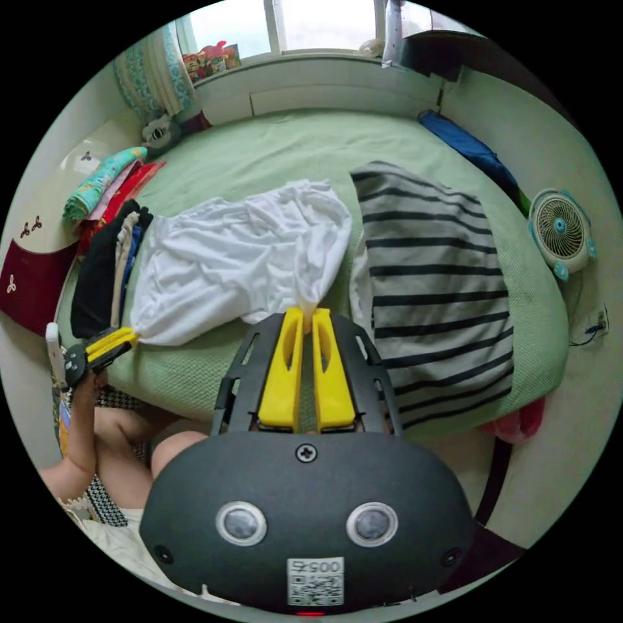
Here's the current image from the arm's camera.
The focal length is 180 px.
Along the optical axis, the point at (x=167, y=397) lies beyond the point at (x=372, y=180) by 5.1 cm.
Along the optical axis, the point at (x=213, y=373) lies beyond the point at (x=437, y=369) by 7.2 cm.
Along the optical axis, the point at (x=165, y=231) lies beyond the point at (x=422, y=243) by 16.5 cm.
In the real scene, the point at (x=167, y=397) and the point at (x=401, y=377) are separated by 38.6 cm, point to point.
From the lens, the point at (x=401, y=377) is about 18.7 cm away.
